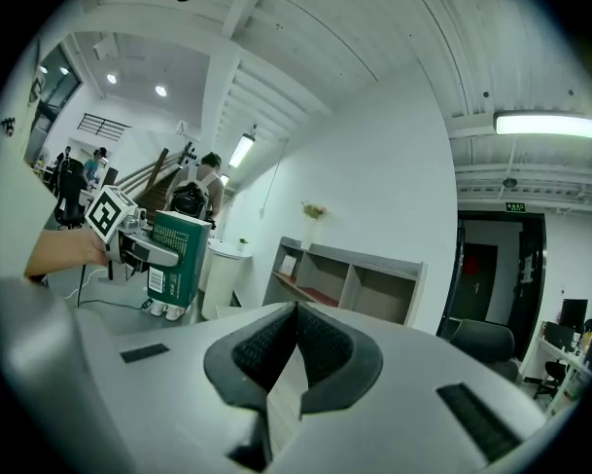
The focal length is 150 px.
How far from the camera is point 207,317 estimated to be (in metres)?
1.30

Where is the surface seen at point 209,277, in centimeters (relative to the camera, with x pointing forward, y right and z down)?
(135.0, -87.7, 41.8)

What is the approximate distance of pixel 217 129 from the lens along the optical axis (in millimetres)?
1933

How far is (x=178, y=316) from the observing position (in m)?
1.13

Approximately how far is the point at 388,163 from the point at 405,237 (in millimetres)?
425

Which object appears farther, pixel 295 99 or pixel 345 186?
pixel 295 99

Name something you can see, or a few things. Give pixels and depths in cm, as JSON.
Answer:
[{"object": "shelf", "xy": [348, 277], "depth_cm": 56.1}]

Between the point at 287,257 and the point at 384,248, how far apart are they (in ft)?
2.23

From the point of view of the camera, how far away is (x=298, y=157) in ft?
5.08

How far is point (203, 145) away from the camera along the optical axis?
2.30m

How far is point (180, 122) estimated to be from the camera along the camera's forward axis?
387.7 cm

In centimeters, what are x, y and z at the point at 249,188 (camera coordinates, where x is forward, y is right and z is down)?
(308.3, -103.8, -107.3)

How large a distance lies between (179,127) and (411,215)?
7294mm

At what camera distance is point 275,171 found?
6.632 ft

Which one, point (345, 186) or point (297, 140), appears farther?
point (297, 140)

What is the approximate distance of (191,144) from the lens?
4603 millimetres

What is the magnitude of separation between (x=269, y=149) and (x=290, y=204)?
1.69 meters
